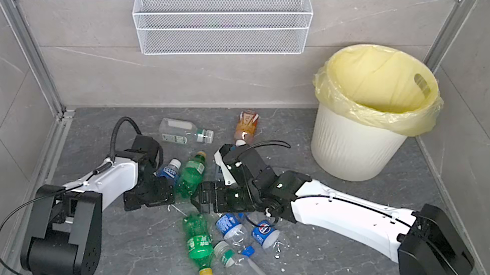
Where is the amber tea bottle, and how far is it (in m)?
(247, 120), 1.122 m
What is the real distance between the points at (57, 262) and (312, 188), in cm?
40.1
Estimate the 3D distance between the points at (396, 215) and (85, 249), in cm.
43.2
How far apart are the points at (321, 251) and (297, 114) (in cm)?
47.4
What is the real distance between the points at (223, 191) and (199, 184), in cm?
5.2
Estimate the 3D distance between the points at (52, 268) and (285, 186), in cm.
38.0
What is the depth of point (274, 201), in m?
0.62
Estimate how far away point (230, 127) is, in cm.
118.0
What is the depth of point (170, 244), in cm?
92.7
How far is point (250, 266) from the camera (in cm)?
85.5
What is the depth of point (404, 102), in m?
1.00
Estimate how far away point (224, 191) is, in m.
0.76
